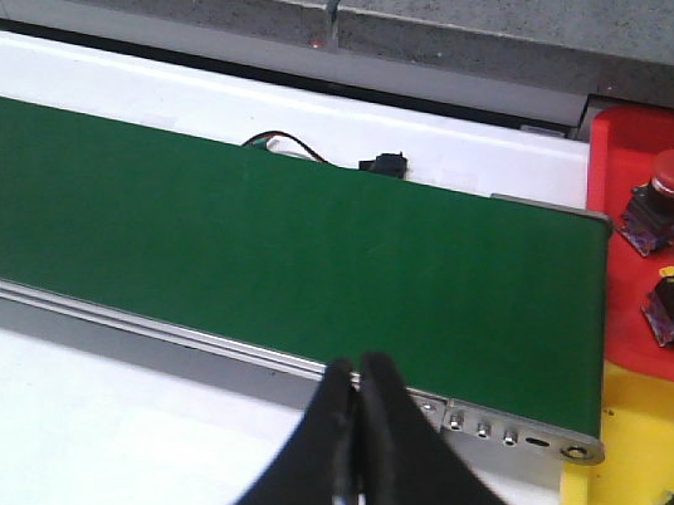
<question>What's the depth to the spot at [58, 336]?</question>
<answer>43.5 cm, roughly.</answer>
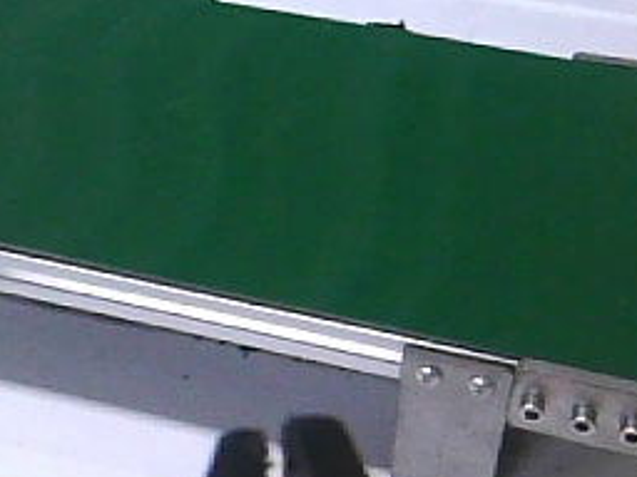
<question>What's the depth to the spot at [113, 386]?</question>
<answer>43.8 cm, roughly.</answer>
